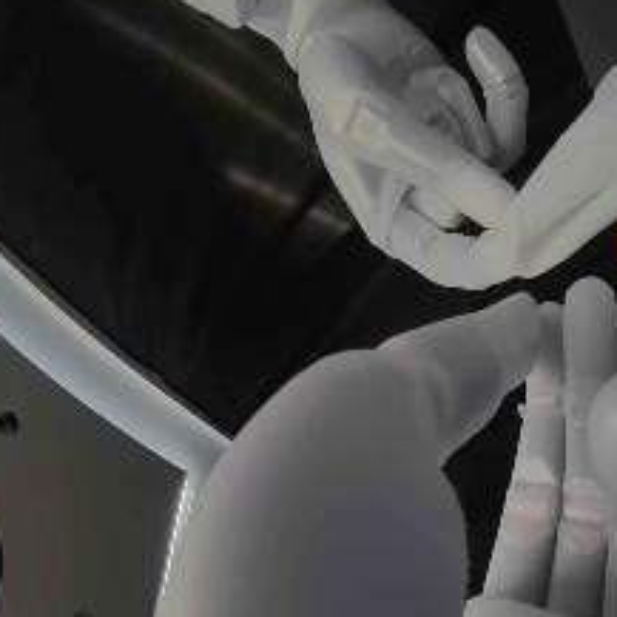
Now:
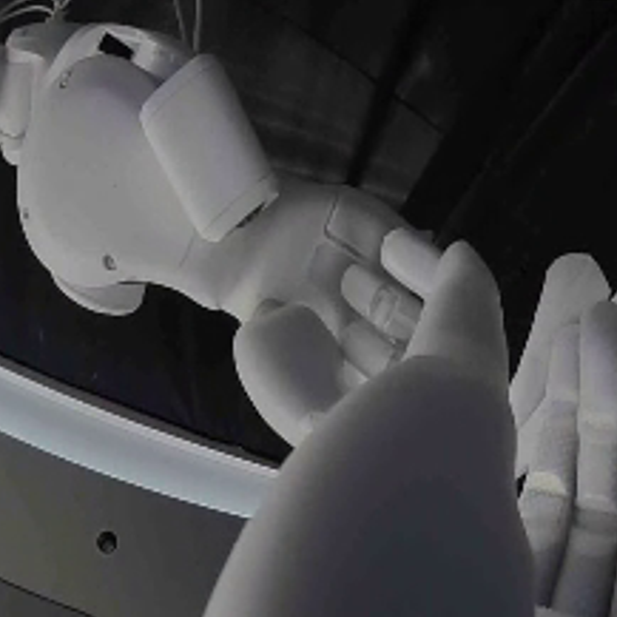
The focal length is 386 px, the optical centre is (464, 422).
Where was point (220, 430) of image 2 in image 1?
[144, 353]
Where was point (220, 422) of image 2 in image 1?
[145, 345]
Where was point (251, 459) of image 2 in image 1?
[170, 393]
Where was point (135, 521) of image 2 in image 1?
[40, 413]
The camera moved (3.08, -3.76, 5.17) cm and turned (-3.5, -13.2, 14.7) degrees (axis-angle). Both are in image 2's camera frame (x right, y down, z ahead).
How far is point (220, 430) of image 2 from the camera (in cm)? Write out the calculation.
Match in image 1: (144, 353)
Lens distortion: too large to triangulate
Estimated depth ≈ 138.8 cm
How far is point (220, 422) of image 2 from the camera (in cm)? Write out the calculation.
Match in image 1: (145, 345)
Lens distortion: too large to triangulate
Estimated depth ≈ 135.7 cm
